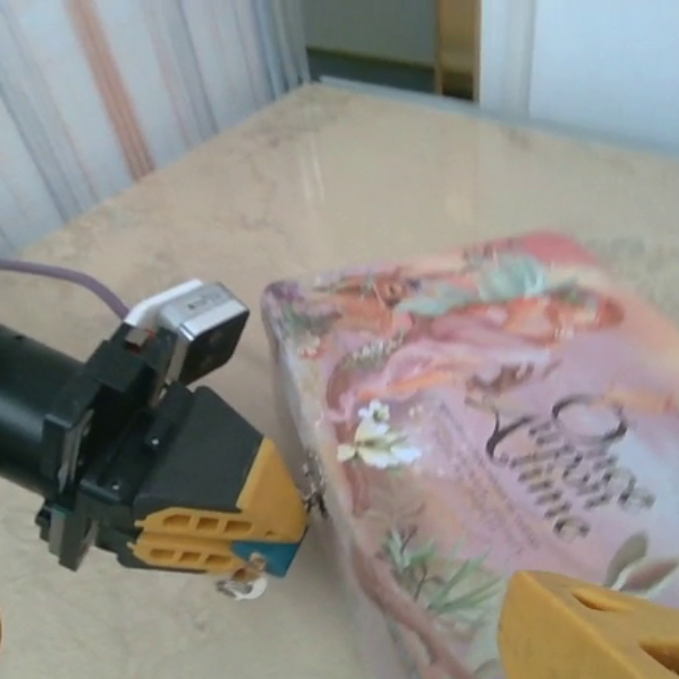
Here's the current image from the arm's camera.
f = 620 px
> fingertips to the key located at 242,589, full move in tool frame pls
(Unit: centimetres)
Left by 0.5 cm / down by 14.5 cm / forward by 15.0 cm
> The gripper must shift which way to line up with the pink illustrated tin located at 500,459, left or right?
Right
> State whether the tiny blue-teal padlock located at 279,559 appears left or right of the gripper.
Right
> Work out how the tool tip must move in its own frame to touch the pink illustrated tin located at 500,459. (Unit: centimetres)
Right by 10.1 cm / down by 6.7 cm / forward by 14.3 cm
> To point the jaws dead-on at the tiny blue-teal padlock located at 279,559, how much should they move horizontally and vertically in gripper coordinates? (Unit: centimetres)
Right by 1.0 cm / down by 9.9 cm
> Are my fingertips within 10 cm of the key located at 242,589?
Nope
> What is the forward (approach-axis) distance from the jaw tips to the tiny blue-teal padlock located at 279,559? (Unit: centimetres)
About 12.0 cm
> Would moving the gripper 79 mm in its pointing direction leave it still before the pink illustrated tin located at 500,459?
Yep
